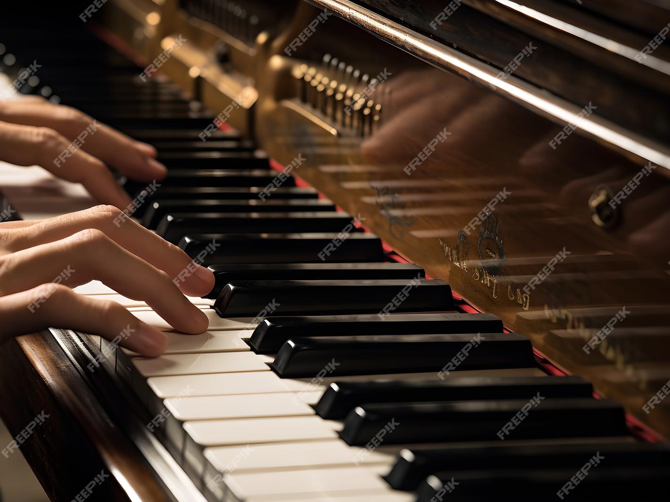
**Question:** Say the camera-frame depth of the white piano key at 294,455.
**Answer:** 37.8 centimeters

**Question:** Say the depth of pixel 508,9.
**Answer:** 42.5 centimeters

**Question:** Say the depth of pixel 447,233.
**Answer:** 48.0 centimeters

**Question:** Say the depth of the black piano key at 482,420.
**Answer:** 38.8 centimeters

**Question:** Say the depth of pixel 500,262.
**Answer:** 45.1 centimeters

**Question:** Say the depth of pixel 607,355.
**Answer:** 40.9 centimeters

